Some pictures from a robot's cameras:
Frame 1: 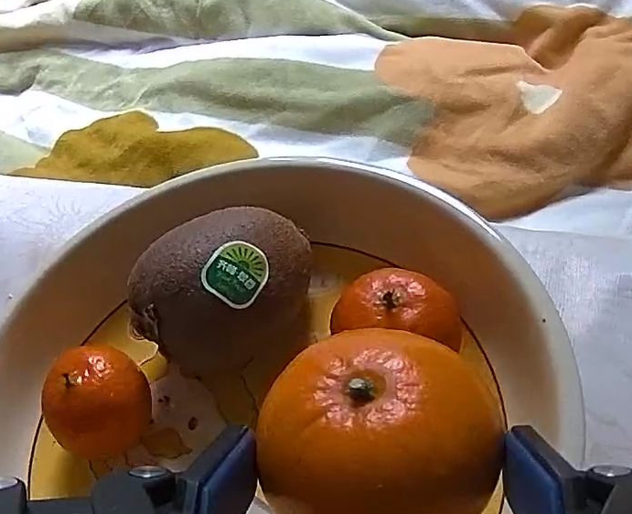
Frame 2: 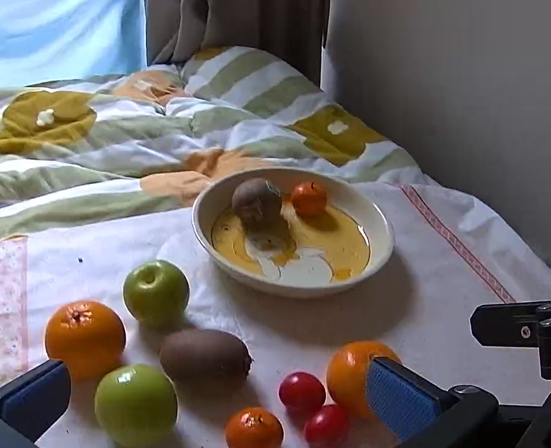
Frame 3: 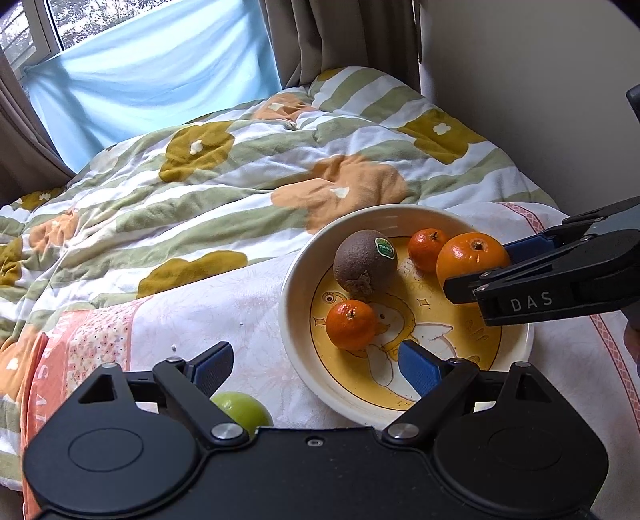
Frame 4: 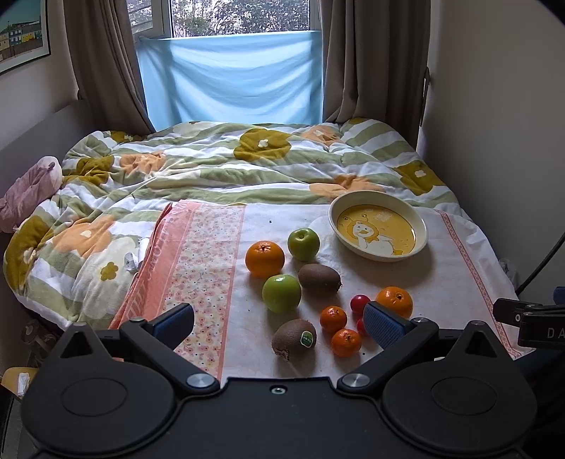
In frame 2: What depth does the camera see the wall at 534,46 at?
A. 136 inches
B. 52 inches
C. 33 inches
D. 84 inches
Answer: C
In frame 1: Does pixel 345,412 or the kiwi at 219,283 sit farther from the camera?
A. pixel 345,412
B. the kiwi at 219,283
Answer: B
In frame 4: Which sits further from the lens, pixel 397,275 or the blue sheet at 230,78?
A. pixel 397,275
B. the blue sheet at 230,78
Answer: B
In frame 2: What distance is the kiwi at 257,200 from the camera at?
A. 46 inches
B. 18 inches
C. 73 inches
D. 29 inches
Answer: B
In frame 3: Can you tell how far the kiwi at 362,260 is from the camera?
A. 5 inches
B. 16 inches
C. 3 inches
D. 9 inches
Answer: D
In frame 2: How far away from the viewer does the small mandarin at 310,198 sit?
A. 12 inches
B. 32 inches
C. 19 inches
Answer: C
